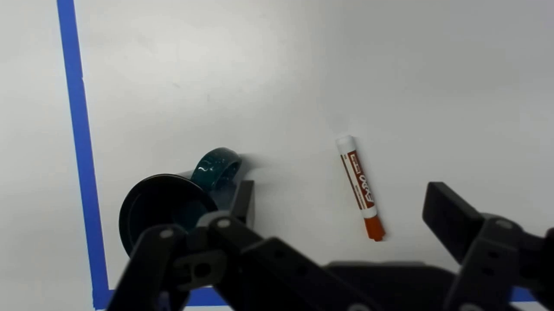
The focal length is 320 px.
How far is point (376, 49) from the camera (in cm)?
34.1
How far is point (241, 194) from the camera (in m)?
0.14
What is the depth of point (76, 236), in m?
0.42
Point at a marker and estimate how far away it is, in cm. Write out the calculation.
Pixel: (345, 143)
Edges: (343, 137), (379, 240)
Span in the image = √((379 - 343)² + (240 - 137)²) = 109 px
Physical span ≈ 12.0 cm
Distance from the camera = focal length × physical span / span in the image = 320 × 12.0 / 109 = 35.2 cm
